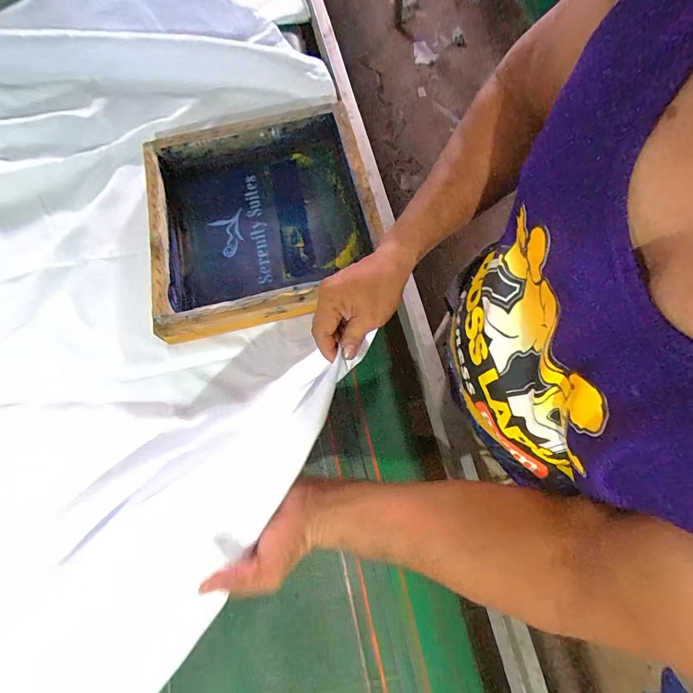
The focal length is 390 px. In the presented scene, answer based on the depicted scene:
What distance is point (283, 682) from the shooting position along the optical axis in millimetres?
423

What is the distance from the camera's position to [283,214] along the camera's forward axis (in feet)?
1.976

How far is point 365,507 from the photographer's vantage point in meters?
0.369

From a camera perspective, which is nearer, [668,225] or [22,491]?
[668,225]

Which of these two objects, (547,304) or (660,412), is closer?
(660,412)

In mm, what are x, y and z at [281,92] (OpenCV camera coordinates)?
(-113, -440, 669)

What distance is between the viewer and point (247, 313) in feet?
1.677

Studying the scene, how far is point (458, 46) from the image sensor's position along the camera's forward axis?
192.3 centimetres

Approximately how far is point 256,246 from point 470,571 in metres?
0.497

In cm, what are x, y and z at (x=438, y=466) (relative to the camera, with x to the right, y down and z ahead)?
(11.8, 15.3, 49.1)

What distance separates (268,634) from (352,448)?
226mm

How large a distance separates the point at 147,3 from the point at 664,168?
2.801 feet

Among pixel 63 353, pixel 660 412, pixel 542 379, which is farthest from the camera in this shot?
pixel 63 353

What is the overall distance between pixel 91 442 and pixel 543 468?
532 millimetres

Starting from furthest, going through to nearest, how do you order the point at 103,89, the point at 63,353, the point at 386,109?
the point at 386,109 → the point at 103,89 → the point at 63,353

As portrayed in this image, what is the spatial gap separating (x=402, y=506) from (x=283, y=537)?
117 millimetres

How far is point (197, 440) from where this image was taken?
0.481 metres

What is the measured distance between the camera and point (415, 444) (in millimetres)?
498

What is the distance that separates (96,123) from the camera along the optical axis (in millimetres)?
677

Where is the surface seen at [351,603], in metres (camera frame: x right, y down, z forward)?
(0.006, 0.298, 0.446)

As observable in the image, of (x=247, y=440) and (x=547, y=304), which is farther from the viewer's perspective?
(x=247, y=440)

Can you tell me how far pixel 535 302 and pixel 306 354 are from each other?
31.5 centimetres

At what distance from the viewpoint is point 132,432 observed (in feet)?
1.640
